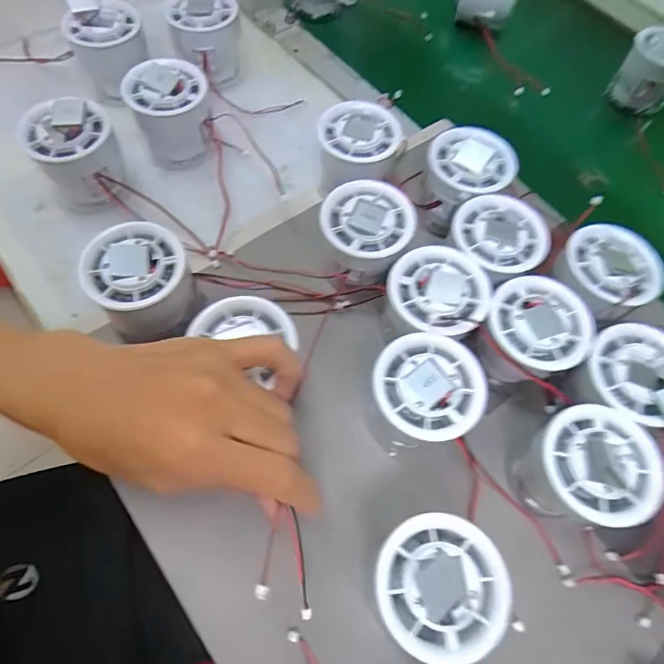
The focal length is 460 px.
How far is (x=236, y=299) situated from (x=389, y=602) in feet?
0.54

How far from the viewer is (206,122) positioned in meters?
0.33

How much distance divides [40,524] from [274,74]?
0.44m

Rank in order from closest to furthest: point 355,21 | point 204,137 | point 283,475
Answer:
1. point 283,475
2. point 204,137
3. point 355,21

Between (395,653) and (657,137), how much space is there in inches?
21.49

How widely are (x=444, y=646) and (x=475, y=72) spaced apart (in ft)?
1.84

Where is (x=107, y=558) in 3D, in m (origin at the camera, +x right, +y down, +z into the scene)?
(-0.195, 0.197, 0.398)

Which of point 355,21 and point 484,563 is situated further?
point 355,21

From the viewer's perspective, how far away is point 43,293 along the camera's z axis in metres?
0.32

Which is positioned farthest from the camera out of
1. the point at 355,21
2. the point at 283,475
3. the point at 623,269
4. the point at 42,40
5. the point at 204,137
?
the point at 355,21

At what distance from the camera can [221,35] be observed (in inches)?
14.07

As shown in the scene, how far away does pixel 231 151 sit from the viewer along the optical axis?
0.37 meters

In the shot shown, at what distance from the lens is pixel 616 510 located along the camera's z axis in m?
0.22

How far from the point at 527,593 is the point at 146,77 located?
1.313 feet

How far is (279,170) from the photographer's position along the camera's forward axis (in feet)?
1.20

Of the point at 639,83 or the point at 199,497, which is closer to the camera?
the point at 199,497

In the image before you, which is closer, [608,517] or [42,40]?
[608,517]

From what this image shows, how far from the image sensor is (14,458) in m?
0.50

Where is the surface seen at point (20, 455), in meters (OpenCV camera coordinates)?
(-0.343, 0.136, 0.502)

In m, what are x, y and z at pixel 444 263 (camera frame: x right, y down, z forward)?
(0.066, -0.041, 0.270)

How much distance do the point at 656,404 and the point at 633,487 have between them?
4.7 centimetres

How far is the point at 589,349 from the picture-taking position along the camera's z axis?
25.2 centimetres

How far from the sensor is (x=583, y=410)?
0.24 metres
